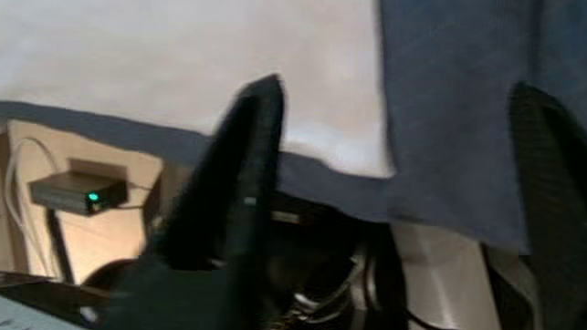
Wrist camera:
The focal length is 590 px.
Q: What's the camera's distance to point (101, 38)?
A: 29.2 centimeters
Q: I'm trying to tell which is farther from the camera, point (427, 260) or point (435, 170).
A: Point (427, 260)
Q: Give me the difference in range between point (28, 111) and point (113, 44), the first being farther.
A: 10.6 centimeters
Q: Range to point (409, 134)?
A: 20.7 centimeters
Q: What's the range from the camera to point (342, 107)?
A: 22.1 centimeters
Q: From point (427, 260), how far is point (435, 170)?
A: 36.0 centimeters
